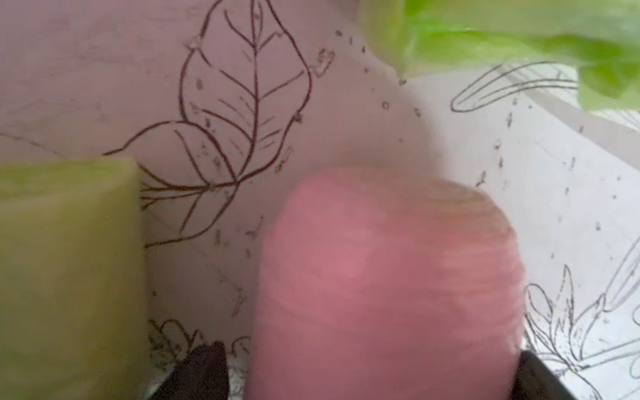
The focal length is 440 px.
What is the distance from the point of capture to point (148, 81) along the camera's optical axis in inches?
3.86

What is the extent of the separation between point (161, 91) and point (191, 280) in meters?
0.04

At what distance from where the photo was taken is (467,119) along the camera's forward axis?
11.0 centimetres

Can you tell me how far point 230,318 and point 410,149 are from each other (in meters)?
0.06

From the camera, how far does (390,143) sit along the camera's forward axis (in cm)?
10.9

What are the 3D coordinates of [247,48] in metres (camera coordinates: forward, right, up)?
(0.099, -0.016, 0.032)

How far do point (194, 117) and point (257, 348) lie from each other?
4.7 cm

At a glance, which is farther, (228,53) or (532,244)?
(532,244)

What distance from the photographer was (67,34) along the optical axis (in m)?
0.09

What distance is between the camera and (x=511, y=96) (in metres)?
0.11

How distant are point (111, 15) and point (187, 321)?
66 mm

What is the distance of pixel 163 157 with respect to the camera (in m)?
0.10

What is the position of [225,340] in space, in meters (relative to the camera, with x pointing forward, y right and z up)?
(0.115, -0.022, -0.030)

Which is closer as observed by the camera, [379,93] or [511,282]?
[511,282]

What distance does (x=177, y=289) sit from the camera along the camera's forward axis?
0.362 ft

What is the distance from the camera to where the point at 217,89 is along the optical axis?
10.0cm

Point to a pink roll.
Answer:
(384, 269)
